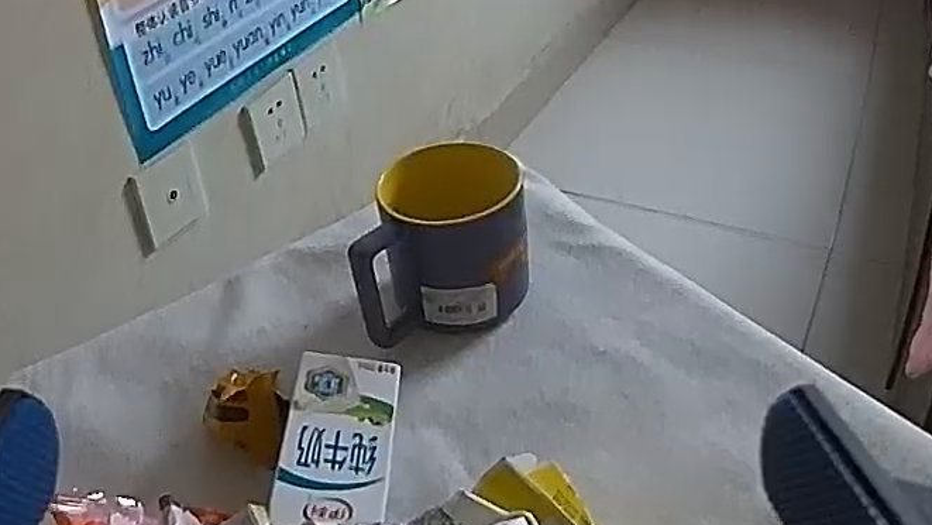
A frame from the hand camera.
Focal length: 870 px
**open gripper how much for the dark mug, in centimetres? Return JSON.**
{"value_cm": 10.2}

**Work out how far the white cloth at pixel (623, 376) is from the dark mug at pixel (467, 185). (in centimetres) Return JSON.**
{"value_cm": 14.8}

